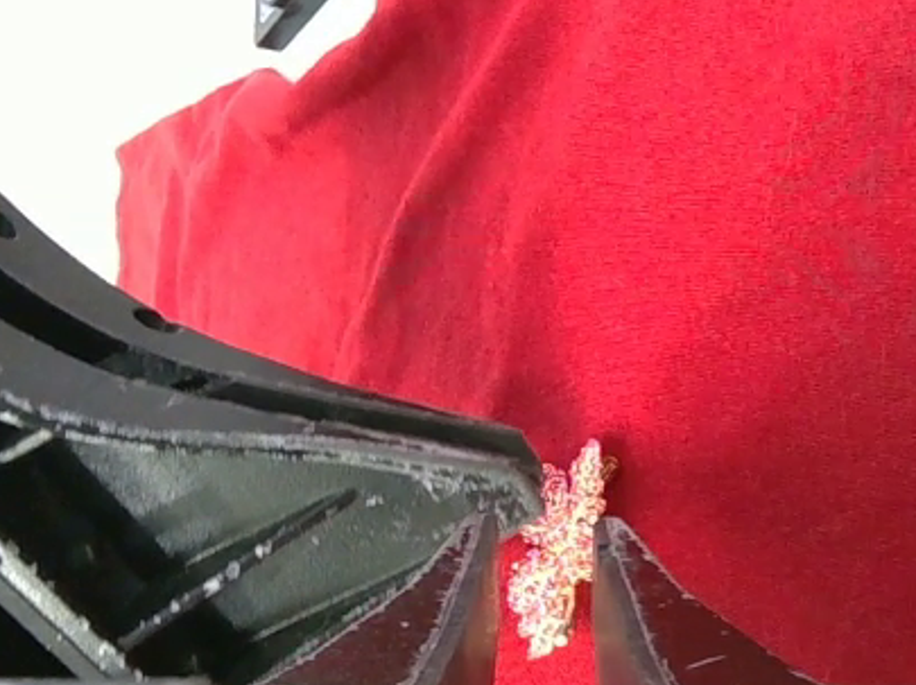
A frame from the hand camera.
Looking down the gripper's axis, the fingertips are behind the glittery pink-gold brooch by 1 cm.
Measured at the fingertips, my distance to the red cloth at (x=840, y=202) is 7 cm.
